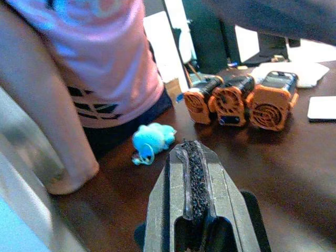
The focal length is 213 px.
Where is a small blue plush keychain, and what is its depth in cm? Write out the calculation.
Position in the image: (152, 139)
Opposite edges: (132, 143), (170, 144)
Apparent size = sqrt((170 - 132)**2 + (144 - 143)**2) = 38 px
Physical size ~ 8.3 cm
Depth = focal length * physical size / apparent size = 213 * 8.3 / 38 = 46.5 cm
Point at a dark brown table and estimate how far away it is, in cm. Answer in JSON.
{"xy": [294, 158], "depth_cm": 32.6}
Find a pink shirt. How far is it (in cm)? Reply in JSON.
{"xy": [100, 58], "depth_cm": 44.2}
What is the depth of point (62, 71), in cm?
43.5
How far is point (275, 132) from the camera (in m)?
0.39
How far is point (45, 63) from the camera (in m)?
0.38
